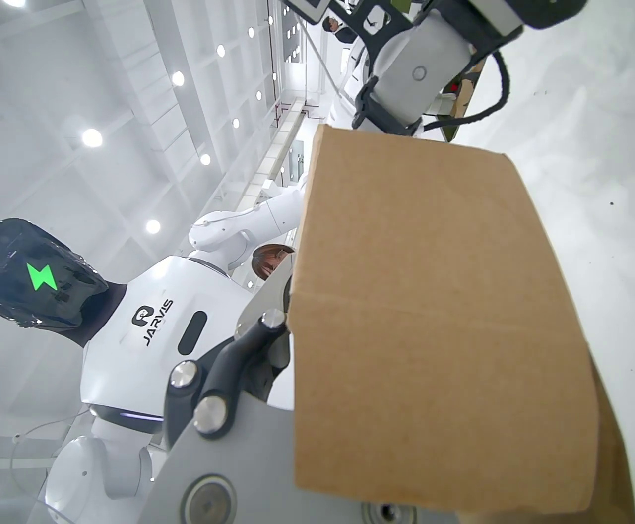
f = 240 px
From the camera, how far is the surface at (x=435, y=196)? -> approximately 2.9 in
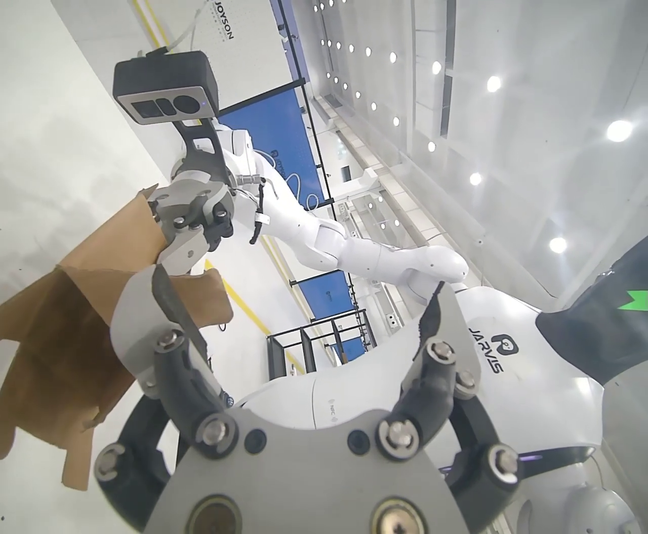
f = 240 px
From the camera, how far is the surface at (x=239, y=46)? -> approximately 81.2 in
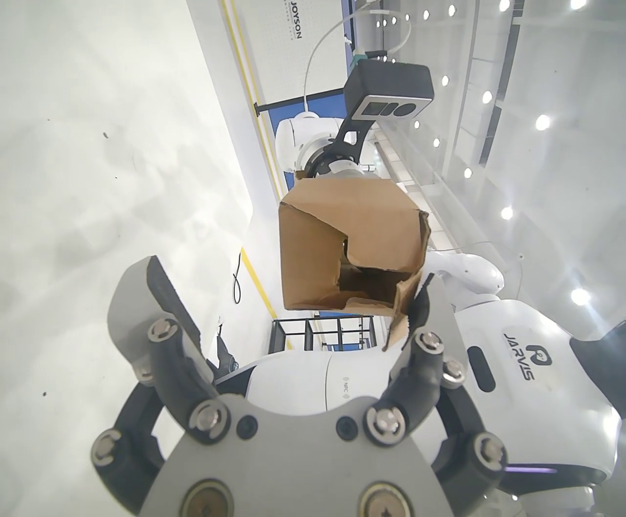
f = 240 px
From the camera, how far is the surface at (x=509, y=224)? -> approximately 153.6 in
